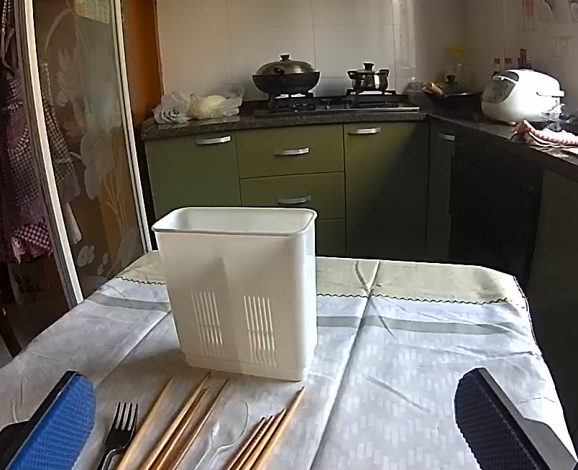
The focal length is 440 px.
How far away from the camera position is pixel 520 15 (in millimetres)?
1782

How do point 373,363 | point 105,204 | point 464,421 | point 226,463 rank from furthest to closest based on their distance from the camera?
point 105,204, point 373,363, point 226,463, point 464,421

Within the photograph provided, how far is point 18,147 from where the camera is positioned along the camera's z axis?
1170mm

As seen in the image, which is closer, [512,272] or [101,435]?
[101,435]

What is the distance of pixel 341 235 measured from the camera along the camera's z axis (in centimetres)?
209.3

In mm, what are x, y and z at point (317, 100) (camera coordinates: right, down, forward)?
(140, -647, 2074)

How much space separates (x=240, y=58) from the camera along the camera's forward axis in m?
2.277

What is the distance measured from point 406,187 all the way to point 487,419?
2.007 metres

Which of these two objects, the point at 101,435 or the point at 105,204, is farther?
the point at 105,204

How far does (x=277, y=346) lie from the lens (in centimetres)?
40.9

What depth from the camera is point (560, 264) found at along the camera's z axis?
3.360 ft

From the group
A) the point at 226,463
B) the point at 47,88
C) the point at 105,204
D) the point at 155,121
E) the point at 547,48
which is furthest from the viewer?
the point at 155,121

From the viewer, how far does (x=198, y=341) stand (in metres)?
0.433

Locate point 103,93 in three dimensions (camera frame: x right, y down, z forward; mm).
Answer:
(-675, -531, 1477)

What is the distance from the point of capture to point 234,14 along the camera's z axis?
219.2 cm

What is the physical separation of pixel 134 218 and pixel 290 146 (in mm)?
742

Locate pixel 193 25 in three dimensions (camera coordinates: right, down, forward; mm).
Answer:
(-508, -1153, 2200)

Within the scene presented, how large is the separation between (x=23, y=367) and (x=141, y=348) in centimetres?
15.4

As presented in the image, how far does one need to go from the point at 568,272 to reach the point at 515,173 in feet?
1.204

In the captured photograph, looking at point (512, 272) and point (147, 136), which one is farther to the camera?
point (147, 136)

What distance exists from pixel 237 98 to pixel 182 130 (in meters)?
0.381

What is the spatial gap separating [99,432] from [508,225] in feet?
4.268

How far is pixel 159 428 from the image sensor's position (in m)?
0.367
